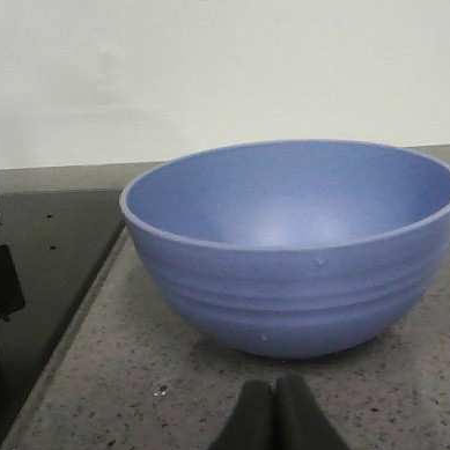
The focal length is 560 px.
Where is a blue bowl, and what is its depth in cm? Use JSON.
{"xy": [325, 263], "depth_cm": 19.0}
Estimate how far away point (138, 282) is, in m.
0.336
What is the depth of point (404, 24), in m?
0.552
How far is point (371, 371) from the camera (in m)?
0.247
